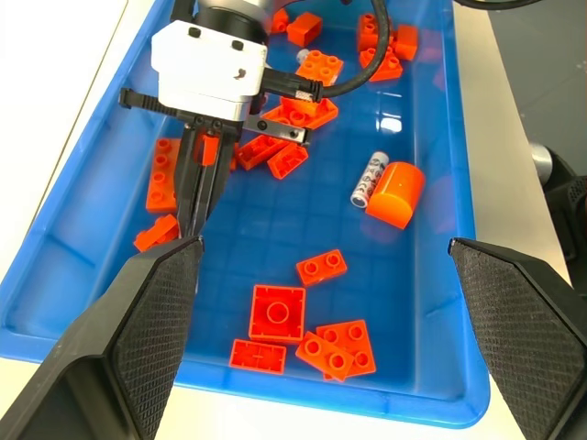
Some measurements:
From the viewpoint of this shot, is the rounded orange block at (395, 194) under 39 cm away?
Yes
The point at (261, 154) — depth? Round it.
Its depth is about 26 cm.
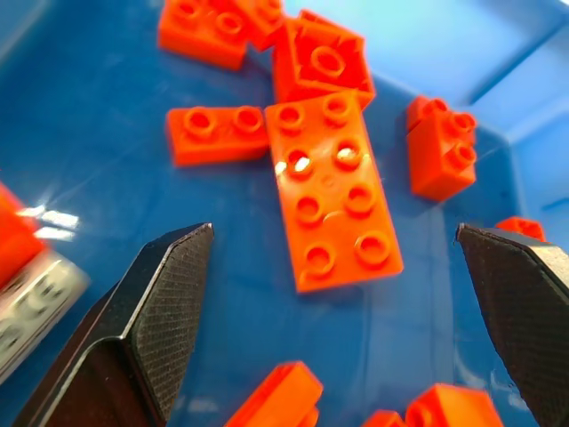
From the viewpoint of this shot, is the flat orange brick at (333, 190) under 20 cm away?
Yes
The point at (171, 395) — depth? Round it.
Its depth is about 7 cm.
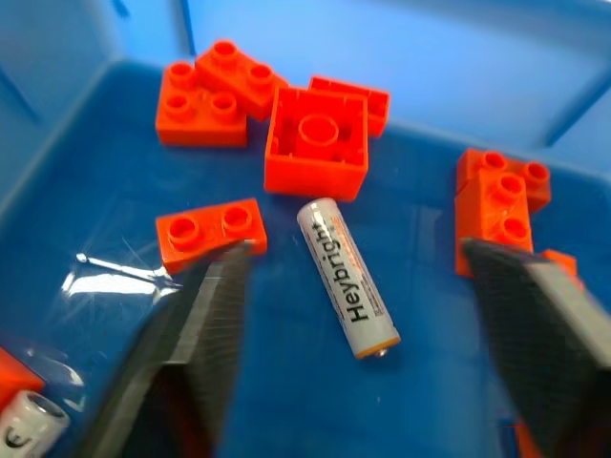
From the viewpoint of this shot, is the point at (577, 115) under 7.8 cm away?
No
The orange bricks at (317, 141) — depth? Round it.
Its depth is about 14 cm.
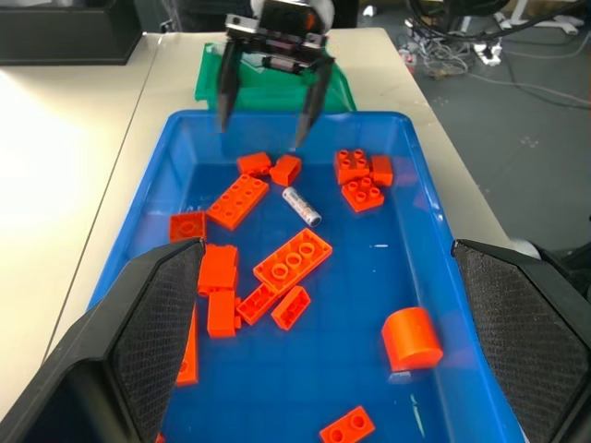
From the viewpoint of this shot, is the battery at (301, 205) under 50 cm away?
Yes
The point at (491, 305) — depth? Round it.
Its depth is about 8 cm.
